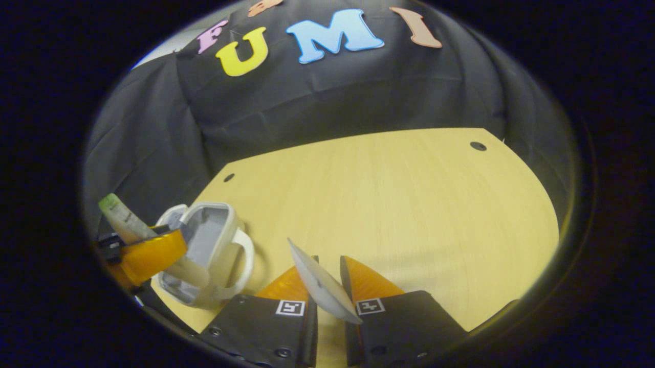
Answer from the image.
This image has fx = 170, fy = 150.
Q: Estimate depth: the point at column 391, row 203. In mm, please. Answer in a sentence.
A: Looking through the camera, the point at column 391, row 203 is about 251 mm away.
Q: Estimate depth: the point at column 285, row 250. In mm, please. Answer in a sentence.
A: Looking through the camera, the point at column 285, row 250 is about 237 mm away.
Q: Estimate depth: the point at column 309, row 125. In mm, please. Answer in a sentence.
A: Looking through the camera, the point at column 309, row 125 is about 626 mm away.
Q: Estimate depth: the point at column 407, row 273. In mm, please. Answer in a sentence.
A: Looking through the camera, the point at column 407, row 273 is about 158 mm away.
